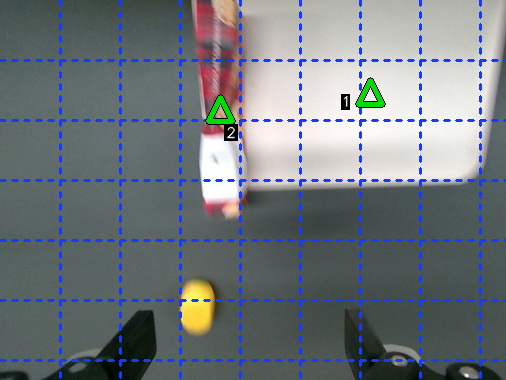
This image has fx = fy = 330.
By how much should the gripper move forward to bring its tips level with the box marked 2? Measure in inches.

About 9.8 inches

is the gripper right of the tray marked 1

Nope

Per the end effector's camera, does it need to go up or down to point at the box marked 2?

Up

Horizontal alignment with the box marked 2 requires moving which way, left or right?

Left

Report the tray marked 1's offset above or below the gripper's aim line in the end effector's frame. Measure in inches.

Up 6.1 inches

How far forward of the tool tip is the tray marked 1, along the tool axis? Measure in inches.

About 11.3 inches

